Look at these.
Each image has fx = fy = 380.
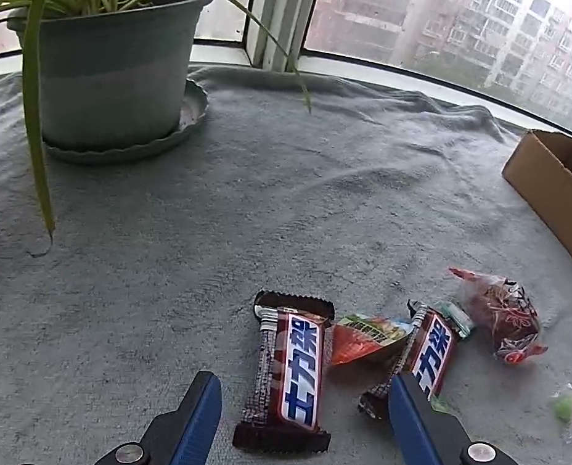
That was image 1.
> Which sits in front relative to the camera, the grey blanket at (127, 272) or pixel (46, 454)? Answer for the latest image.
Closer: pixel (46, 454)
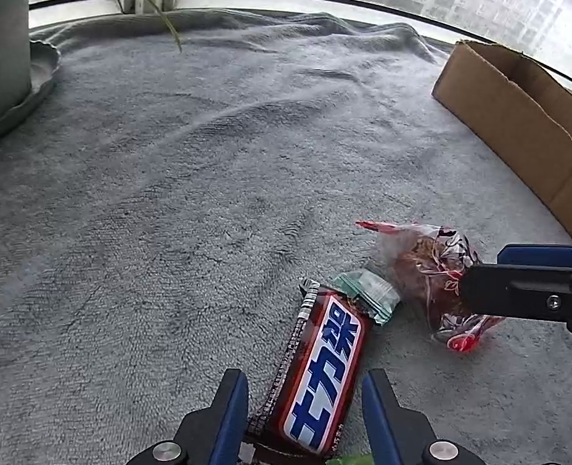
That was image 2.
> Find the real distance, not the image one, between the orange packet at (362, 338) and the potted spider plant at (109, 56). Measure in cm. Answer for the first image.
The distance is about 21.8 centimeters.
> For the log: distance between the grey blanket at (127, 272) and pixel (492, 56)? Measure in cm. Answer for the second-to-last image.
About 54.2 centimeters, straight-line.
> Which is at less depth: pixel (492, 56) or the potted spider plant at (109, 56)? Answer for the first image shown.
The potted spider plant at (109, 56) is the nearer one.
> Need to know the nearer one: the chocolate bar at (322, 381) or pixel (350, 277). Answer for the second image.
The chocolate bar at (322, 381), I think.
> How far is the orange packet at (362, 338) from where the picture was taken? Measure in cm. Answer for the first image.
Roughly 17.5 centimeters.
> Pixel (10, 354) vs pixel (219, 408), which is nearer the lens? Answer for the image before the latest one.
Closer: pixel (219, 408)
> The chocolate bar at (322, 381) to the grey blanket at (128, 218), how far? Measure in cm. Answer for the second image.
About 11.3 centimeters.
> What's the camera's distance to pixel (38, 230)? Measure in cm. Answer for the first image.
Roughly 20.3 centimeters.
